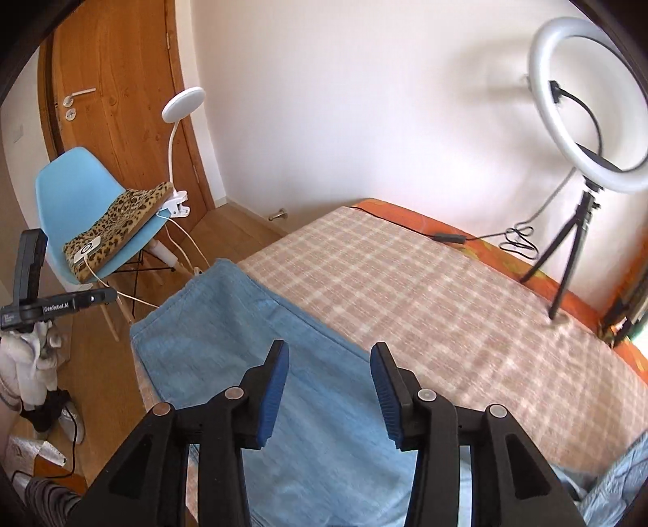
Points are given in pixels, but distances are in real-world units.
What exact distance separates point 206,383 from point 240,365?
0.052 m

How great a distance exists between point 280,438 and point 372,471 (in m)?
0.097

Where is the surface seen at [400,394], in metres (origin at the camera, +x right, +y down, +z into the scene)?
(0.025, 0.038, 0.075)

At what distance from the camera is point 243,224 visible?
4.420ft

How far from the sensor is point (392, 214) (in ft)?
1.792

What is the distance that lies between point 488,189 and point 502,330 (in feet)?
0.909

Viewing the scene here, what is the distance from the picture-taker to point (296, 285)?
15.50 inches

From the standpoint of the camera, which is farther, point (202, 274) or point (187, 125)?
point (187, 125)

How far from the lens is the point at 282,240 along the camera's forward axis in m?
0.508

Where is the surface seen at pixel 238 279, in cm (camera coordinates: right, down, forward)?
(-14.8, -0.2, 40.2)

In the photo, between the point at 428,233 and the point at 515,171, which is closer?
the point at 515,171

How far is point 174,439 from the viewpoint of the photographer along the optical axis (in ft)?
0.175

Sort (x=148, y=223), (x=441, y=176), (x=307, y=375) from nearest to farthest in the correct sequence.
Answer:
1. (x=307, y=375)
2. (x=441, y=176)
3. (x=148, y=223)

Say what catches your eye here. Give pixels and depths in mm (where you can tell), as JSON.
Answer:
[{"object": "pants", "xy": [226, 337], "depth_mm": 318}, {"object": "blanket", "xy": [445, 304], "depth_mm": 327}, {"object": "tripod", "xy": [587, 106]}, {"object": "blue chair", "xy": [81, 194]}]

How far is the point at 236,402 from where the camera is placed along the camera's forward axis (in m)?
0.069

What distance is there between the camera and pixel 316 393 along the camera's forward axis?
24.9cm

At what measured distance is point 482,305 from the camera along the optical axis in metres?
0.315

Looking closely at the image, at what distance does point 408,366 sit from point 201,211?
5.401 feet
